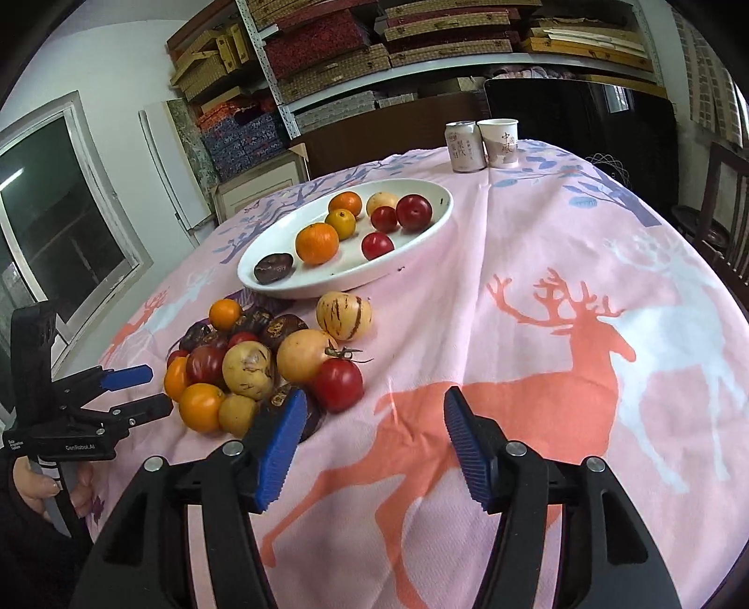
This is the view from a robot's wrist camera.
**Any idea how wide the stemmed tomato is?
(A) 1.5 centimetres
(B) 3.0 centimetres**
B

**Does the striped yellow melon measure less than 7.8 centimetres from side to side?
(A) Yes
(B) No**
A

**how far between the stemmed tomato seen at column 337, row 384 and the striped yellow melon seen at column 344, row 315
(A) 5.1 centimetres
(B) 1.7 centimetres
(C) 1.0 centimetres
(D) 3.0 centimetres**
A

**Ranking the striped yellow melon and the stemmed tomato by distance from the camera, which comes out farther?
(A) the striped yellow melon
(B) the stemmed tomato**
A

